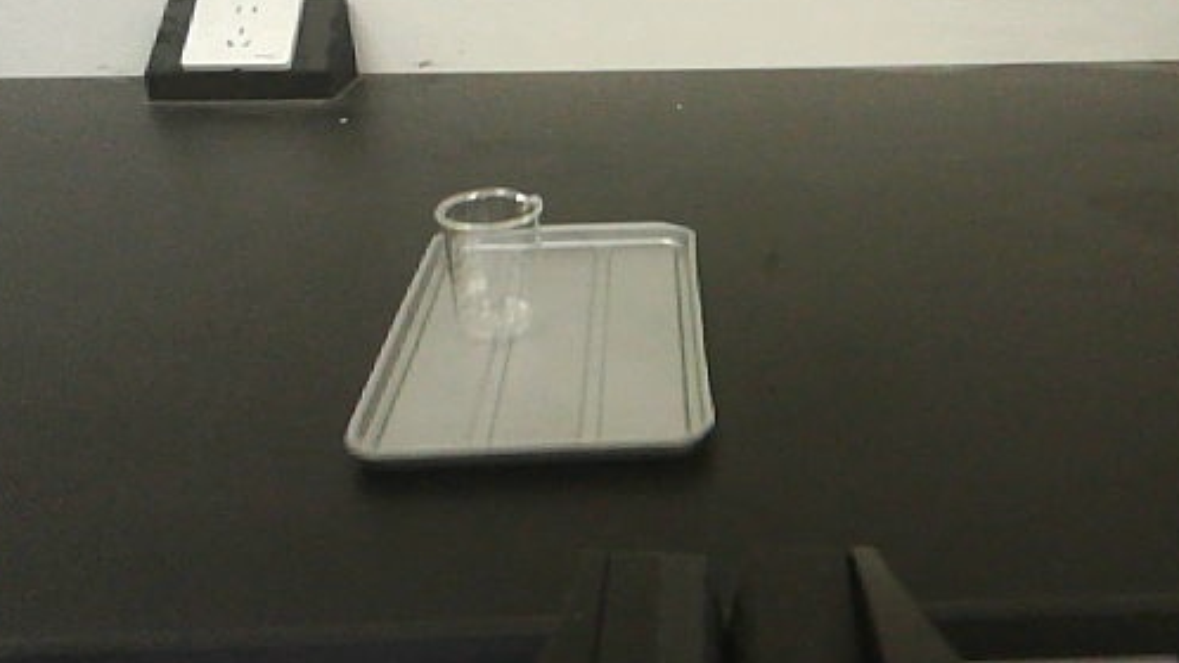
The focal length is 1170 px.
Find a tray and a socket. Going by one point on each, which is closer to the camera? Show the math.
Tray: at (604, 375), depth ≈ 52.6 cm
Socket: at (240, 29), depth ≈ 97.7 cm
Depths: 52.6 < 97.7
Closer to the camera: tray
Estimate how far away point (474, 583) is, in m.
0.405
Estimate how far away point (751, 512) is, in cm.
44.2
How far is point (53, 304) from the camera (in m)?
0.606
